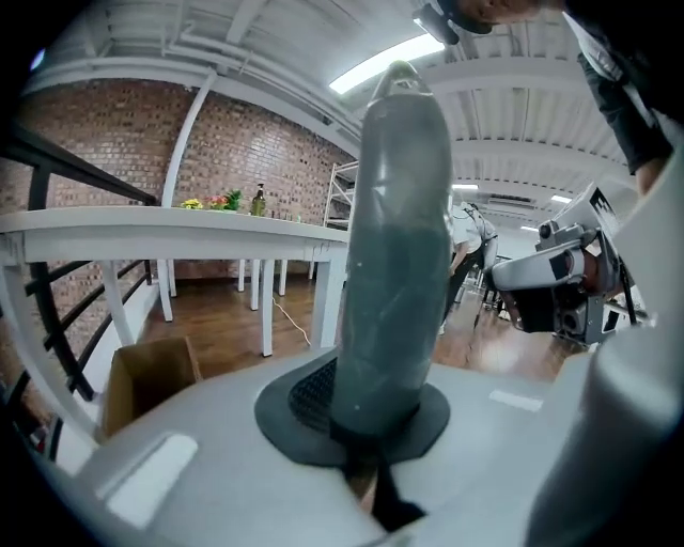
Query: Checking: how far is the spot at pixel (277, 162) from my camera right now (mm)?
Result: 1800
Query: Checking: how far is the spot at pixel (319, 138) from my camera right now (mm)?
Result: 2074
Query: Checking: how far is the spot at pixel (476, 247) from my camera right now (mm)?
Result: 1186
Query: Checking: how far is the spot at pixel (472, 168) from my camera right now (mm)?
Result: 2730
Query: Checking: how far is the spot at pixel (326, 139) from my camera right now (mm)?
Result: 2161
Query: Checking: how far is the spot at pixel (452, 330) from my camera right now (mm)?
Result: 1449
